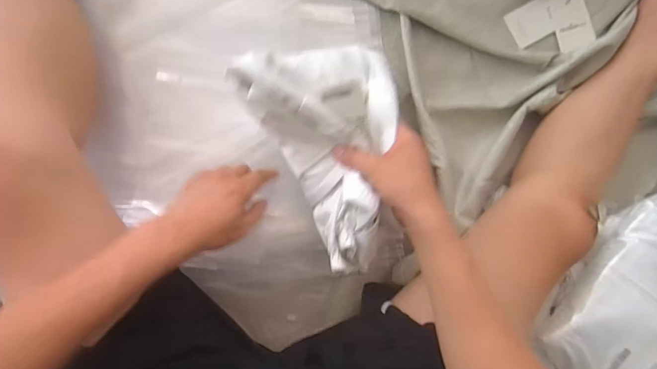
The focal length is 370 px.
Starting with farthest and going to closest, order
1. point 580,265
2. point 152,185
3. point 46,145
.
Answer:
1. point 580,265
2. point 152,185
3. point 46,145

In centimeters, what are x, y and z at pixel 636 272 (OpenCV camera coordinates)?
(42.6, 12.2, 53.5)

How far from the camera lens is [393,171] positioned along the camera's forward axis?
0.45 m

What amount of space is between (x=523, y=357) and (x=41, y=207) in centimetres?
49.7

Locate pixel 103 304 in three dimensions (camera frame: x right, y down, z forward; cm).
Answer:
(-19.8, 10.5, 32.0)

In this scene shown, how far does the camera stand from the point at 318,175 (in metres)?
0.51

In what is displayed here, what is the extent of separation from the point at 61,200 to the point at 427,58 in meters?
0.54

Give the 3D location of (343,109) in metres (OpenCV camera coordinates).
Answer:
(0.018, -0.092, 0.461)

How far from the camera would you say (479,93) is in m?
0.63

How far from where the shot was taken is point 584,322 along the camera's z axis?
0.52 metres

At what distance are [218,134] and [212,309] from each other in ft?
0.81

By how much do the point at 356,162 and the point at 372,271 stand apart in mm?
202

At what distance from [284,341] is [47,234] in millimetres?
355

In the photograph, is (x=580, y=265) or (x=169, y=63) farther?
(x=580, y=265)

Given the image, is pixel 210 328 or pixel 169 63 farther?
pixel 169 63

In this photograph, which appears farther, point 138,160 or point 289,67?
point 138,160

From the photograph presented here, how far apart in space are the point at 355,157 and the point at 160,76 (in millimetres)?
314

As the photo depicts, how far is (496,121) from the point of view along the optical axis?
2.002ft

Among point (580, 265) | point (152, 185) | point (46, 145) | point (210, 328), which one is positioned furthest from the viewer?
point (580, 265)

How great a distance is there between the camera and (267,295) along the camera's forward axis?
0.56 m

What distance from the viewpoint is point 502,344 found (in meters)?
0.38

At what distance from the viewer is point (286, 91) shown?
1.442ft

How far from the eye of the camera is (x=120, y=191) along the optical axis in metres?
0.53
